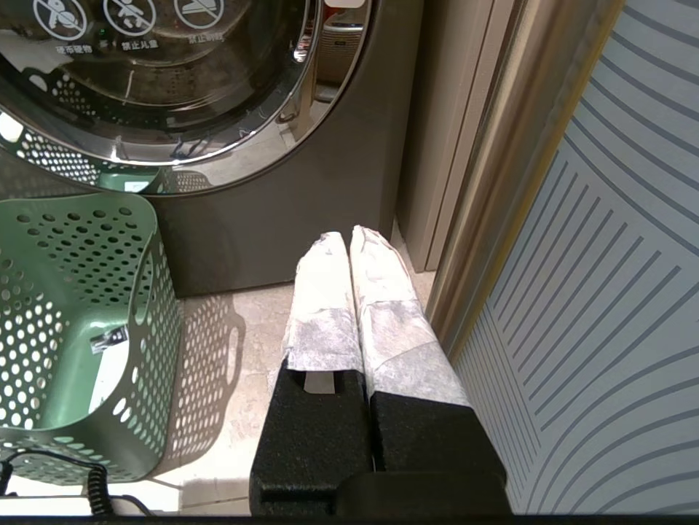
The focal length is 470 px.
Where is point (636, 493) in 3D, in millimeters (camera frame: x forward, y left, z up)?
(266, -155, -125)

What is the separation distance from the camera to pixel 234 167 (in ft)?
2.169

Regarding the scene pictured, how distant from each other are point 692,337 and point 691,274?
0.028m

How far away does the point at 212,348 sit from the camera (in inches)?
33.94

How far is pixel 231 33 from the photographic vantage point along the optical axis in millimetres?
534

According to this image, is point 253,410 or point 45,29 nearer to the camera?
point 45,29

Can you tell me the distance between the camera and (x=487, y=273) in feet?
1.300

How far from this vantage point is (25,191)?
25.65 inches

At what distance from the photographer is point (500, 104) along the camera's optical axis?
292 mm

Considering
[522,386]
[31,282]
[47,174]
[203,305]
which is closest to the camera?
[522,386]

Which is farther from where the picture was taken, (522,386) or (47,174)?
(47,174)

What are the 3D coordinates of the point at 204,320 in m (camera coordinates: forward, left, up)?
(0.897, 0.283, -0.113)

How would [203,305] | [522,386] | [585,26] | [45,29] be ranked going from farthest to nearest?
[203,305], [45,29], [522,386], [585,26]

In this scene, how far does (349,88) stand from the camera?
617 millimetres

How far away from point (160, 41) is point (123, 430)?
47.7 centimetres

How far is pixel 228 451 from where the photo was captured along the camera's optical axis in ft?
2.448

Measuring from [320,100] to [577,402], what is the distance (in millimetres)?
468

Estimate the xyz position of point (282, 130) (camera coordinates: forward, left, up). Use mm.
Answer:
(635, 92, 179)

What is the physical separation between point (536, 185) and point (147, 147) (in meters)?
0.504

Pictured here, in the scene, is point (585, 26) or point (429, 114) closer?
point (585, 26)

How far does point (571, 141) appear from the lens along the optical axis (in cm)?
27.7

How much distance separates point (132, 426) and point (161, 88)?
0.439 meters

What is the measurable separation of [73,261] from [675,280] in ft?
2.708
